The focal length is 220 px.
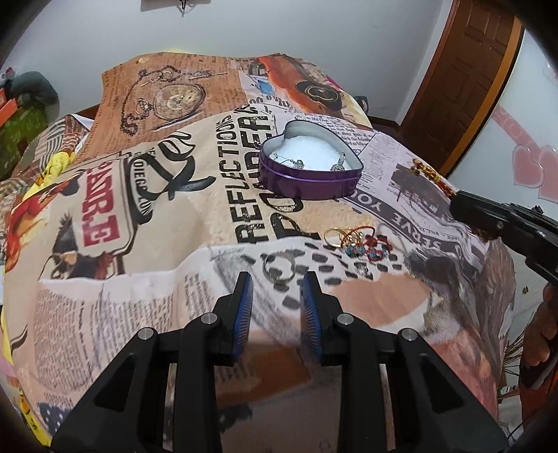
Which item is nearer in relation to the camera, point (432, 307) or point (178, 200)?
point (432, 307)

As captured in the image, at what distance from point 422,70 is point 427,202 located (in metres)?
2.125

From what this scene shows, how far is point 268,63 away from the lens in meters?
0.595

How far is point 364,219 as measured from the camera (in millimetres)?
190

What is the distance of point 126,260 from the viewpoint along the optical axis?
0.450 ft

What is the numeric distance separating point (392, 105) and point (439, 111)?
0.512 meters

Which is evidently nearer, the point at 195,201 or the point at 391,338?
the point at 391,338

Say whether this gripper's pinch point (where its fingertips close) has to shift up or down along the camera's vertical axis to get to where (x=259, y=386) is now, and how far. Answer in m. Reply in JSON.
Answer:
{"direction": "down", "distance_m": 0.047}

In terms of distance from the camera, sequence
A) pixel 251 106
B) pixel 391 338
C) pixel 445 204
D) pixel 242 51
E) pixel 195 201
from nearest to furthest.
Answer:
pixel 391 338 < pixel 195 201 < pixel 445 204 < pixel 251 106 < pixel 242 51

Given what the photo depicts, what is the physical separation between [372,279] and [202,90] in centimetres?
51.4

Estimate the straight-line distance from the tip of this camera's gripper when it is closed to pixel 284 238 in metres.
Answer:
0.035

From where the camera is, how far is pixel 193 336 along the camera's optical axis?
66 mm

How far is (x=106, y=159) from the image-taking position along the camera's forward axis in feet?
0.931

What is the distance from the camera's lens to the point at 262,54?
1061mm

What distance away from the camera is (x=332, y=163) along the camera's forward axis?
0.198 meters

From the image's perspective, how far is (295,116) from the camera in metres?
0.284

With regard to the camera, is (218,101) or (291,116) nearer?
(291,116)

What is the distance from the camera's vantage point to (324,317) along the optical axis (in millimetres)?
81

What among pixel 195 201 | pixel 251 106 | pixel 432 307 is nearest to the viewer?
pixel 432 307

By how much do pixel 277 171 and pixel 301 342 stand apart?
13.7 centimetres

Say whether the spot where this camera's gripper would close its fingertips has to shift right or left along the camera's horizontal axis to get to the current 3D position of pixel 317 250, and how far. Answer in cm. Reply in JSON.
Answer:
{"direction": "right", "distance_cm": 2.8}

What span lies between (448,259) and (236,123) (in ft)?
0.903

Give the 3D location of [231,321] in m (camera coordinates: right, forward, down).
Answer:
(-0.020, 0.079, 0.039)

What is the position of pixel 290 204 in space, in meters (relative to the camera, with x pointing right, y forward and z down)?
(0.010, 0.193, -0.019)

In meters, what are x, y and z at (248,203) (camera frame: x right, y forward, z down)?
(-0.025, 0.171, -0.017)

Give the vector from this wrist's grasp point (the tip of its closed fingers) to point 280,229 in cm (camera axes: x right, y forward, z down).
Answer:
(0.1, 3.0, -3.1)

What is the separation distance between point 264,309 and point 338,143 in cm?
18.6
